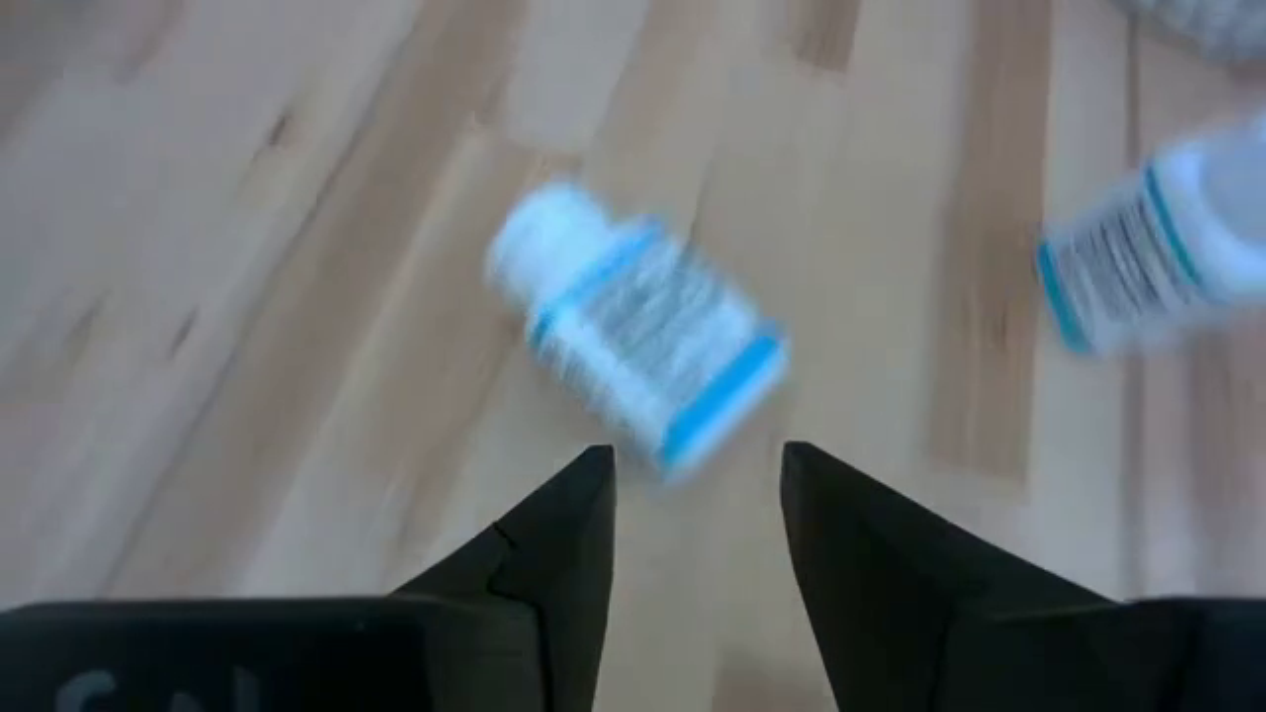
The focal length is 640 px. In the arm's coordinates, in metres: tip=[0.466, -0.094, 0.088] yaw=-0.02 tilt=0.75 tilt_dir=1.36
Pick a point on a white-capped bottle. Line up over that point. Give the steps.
White-capped bottle: at (653, 337)
Spot straight below the gripper: (623, 539)
Offset right in the picture ≈ 0.001 m
Offset up in the picture ≈ 0.047 m
Picture right, in the arm's axes = (cos(yaw), sin(yaw)) = (cos(-0.02), sin(-0.02)) = (1.000, -0.020)
Picture up, in the arm's axes = (-sin(yaw), cos(yaw)) = (0.020, 1.000)
Move = offset right · picture right + offset up · picture up = 0.001 · (1.000, -0.020) + 0.047 · (0.020, 1.000) = (0.002, 0.047) m
New position = tip + move = (0.466, -0.094) + (0.002, 0.047) = (0.468, -0.047) m
Length of the move = √(0.002² + 0.047²) = 0.047 m
Lined up before the move (within 0.02 m)? 0.047 ≥ 0.02, so no
